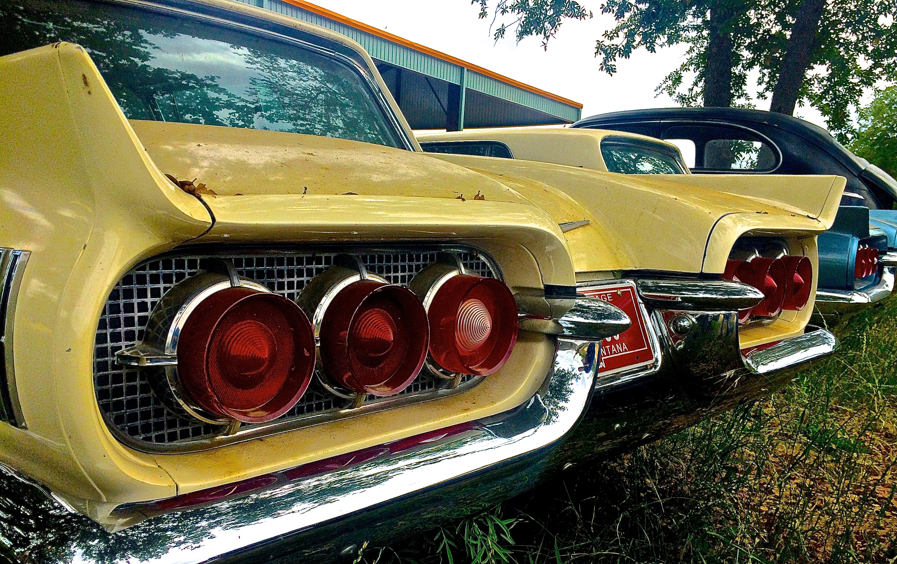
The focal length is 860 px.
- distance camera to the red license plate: 1.49 meters
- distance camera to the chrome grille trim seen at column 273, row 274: 1.09 meters
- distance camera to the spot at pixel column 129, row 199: 0.89 meters
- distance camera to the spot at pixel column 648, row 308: 1.54 meters
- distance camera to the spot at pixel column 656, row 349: 1.52 meters
